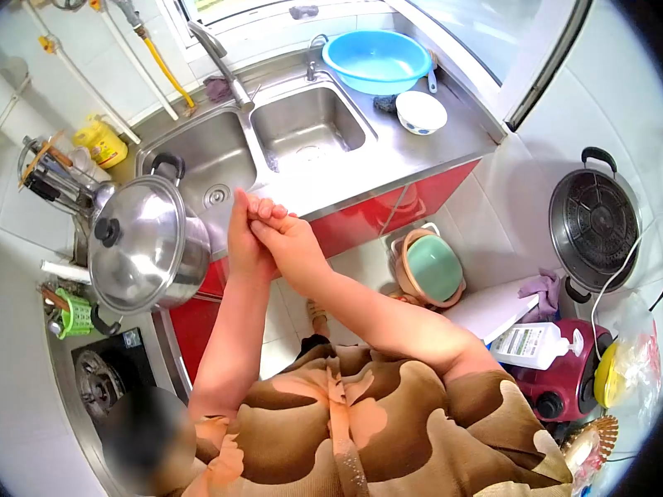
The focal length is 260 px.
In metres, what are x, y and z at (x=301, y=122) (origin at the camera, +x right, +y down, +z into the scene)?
(-0.102, -0.466, 0.855)

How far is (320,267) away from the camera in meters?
0.296

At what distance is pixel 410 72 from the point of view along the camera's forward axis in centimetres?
67.2

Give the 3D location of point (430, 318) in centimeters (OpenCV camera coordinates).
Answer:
(11.8, 8.2, 28.0)

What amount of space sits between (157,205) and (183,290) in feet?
0.566

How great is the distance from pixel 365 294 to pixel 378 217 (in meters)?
1.053

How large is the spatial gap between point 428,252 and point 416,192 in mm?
321

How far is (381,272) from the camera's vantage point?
134.2cm

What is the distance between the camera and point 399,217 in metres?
1.308

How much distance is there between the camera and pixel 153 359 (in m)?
0.479

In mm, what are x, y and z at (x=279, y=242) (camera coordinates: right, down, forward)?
(-60, -7, 291)

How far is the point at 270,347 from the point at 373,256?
67.6cm

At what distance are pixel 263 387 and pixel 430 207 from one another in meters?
1.230

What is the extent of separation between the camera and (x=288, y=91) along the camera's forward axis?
73.0 cm

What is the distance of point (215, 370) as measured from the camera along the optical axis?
0.259 m

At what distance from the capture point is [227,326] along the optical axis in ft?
0.950

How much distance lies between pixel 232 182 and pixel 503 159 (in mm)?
977

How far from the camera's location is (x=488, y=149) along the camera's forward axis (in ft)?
2.295
